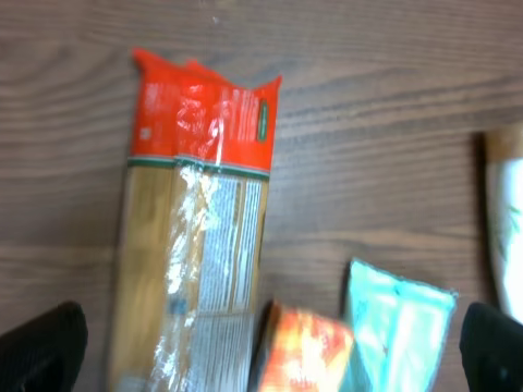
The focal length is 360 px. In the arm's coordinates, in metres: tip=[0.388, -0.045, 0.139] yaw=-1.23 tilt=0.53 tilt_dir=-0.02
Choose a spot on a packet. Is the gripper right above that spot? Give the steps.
Packet: pixel (399, 310)
Going straight down, the gripper lands at: (228, 263)
Gap right in the picture: about 0.116 m
Gap up in the picture: about -0.036 m
Picture right, in the arm's axes = (cos(yaw), sin(yaw)) = (cos(-1.23), sin(-1.23)) = (0.334, -0.942)
Picture up, in the arm's axes = (-sin(yaw), cos(yaw)) = (0.942, 0.334)
Move = gap right * picture right + gap up * picture up = 0.116 * (0.334, -0.942) + (-0.036) * (0.942, 0.334) = (0.005, -0.121) m
New position = tip + move = (0.388, -0.045) + (0.005, -0.121) = (0.393, -0.166) m
Distance to move = sqrt(0.005^2 + (-0.121)^2) = 0.121 m
Lined up (within 0.02 m)? 0.121 >= 0.02, so no
